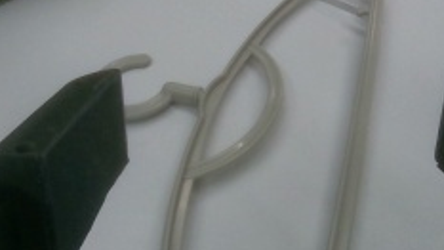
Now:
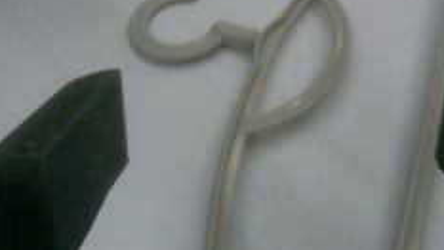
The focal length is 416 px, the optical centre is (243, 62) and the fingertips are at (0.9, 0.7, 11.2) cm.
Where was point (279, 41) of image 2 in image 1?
[221, 95]
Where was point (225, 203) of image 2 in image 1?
[176, 238]
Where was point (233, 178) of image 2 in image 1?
[182, 217]
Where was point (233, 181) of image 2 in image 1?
[183, 219]
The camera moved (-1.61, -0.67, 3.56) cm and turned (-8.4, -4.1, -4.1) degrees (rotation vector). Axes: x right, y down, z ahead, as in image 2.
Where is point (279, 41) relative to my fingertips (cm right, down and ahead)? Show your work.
Same point in image 1: (221, 95)
Lens distortion: small
Corrected for the turn = (221, 95) rotated by (8.4, 4.1, 4.1) degrees = (251, 33)
Disparity in x = 251 - 279 = -28 px
Pixels from centre = 251 - 243 = 8 px
Depth = (focal length * move right - pixels from centre * move ahead) / disparity = (416 * (-1.61) - 8 * 3.56) / (-28) = (-669.76 - 28.48) / (-28) = -698.24 / (-28) = 24.9 cm
Right of the camera = (x - centre x) * depth / focal length = (279 - 243) * 24.9 / 416 = 2.2 cm
Down from the camera = (y - centre y) * depth / focal length = (41 - 62) * 24.9 / 416 = -1.3 cm
From the fingertips = (right, down, depth) - fingertips = (2.2, -1.3, 24.9) - (0.9, 0.7, 11.2) = (1.3, -2.0, 13.7) cm
Between the fingers? no
